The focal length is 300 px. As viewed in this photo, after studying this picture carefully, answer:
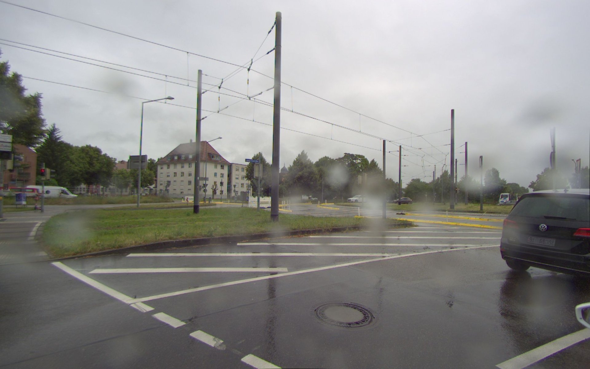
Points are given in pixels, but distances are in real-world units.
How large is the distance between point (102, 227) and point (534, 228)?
12.2m

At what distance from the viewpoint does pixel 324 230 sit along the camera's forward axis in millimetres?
10091

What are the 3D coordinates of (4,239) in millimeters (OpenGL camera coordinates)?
(-7775, -1354, -8037)

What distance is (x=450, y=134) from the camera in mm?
27028

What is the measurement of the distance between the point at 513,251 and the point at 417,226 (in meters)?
7.08

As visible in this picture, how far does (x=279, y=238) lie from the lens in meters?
8.85

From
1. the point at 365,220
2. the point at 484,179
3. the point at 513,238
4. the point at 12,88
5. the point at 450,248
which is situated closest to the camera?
the point at 513,238

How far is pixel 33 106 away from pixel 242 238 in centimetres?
2513

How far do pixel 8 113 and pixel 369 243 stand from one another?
92.9 feet

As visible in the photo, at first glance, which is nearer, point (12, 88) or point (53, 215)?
point (53, 215)

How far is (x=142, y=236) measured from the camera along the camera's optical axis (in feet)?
23.6

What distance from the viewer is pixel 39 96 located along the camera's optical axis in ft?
79.2

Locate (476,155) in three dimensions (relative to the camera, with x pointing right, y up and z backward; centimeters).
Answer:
(1329, 224, -2242)

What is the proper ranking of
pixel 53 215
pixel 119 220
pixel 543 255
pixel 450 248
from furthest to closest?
pixel 53 215 > pixel 119 220 > pixel 450 248 > pixel 543 255

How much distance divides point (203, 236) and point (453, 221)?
11.5m

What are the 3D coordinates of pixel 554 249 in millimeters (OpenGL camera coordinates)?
(3874, -909, -4560)

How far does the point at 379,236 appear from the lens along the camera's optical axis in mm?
8997

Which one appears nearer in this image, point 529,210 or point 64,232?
point 529,210

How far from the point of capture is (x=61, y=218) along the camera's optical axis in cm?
1381

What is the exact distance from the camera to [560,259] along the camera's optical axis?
4.50 m

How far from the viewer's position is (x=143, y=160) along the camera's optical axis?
2811cm

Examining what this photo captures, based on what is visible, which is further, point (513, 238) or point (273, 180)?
point (273, 180)

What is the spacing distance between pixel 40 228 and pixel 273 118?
8861 millimetres
